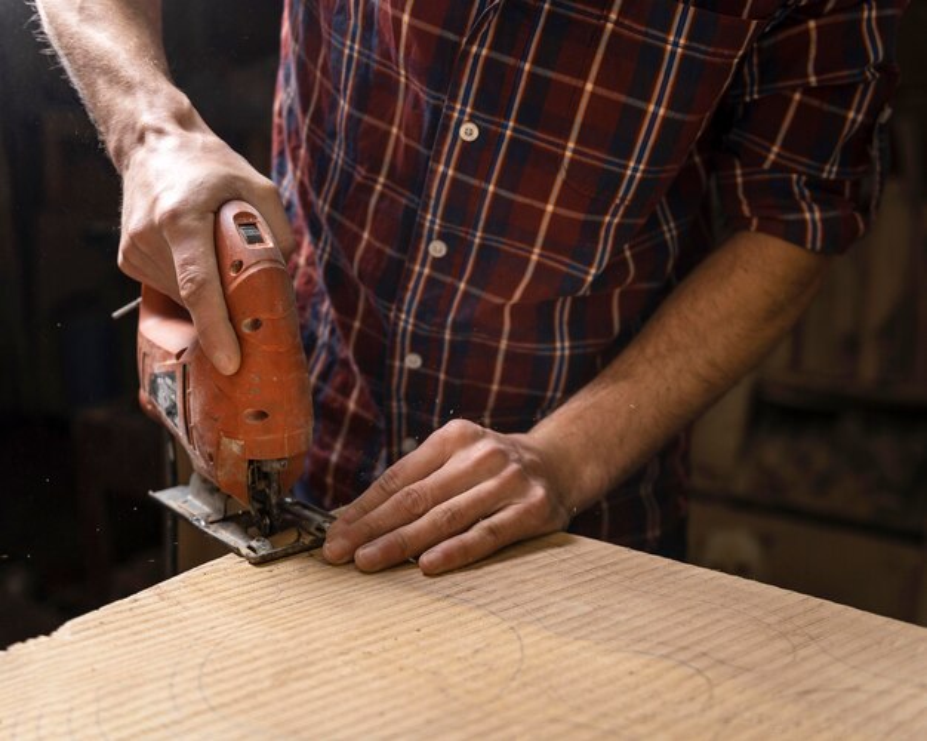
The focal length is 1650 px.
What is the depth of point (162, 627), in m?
0.86
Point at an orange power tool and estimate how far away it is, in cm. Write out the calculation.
Position in the image: (242, 403)
Edge pixels: (221, 211), (251, 560)
Size in the image = sqrt((251 - 221)^2 + (560 - 211)^2) = 350 px
True size: about 20.5 cm
Depth = focal length * true size / size in the image = 1650 * 20.5 / 350 = 96.6 cm
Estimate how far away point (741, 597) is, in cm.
91.2
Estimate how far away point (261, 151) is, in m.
1.24
